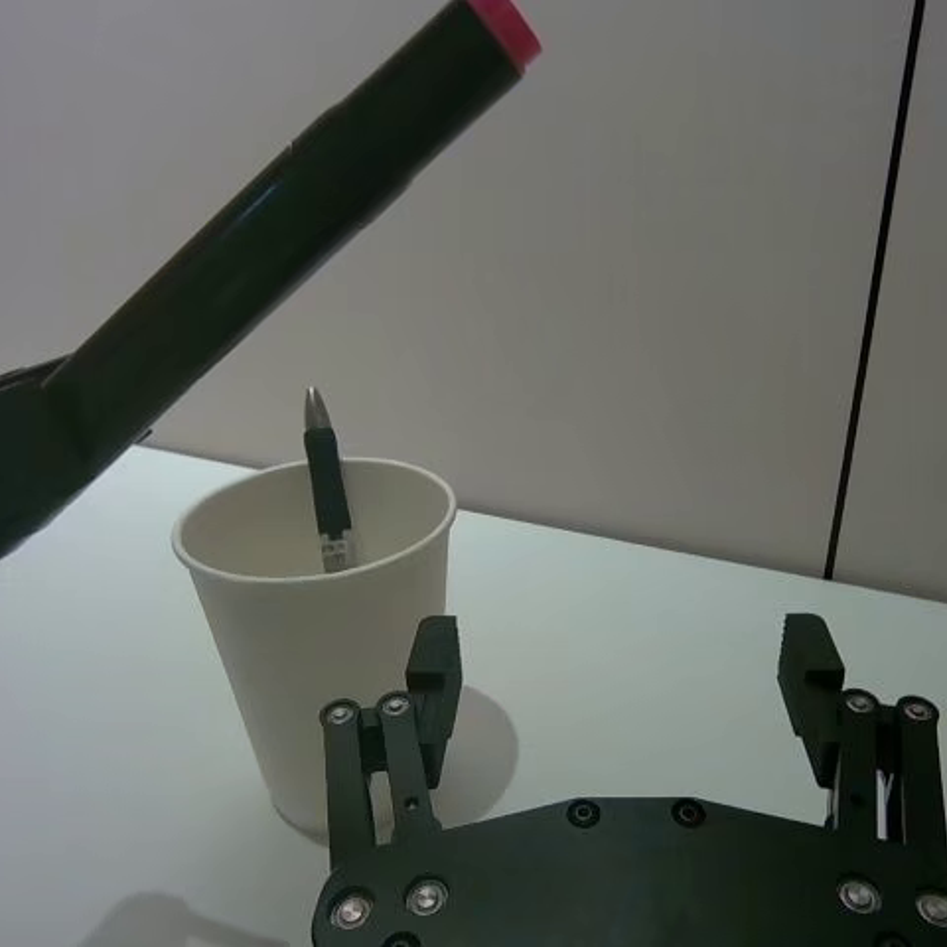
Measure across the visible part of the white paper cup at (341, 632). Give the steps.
Actual span ≈ 7.0 cm
Edges: (230, 676), (445, 593)
Span in the image = √((445 - 230)² + (676 - 593)²) = 230 px
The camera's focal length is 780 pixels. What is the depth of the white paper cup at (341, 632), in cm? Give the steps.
Distance from the camera = focal length × actual span / span in the image = 780 × 7.0 / 230 = 23.7 cm
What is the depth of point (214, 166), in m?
0.477
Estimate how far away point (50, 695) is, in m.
0.337
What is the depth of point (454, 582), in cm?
43.1
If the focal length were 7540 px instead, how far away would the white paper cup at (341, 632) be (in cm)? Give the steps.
Distance from the camera = focal length × actual span / span in the image = 7540 × 7.0 / 230 = 229.5 cm
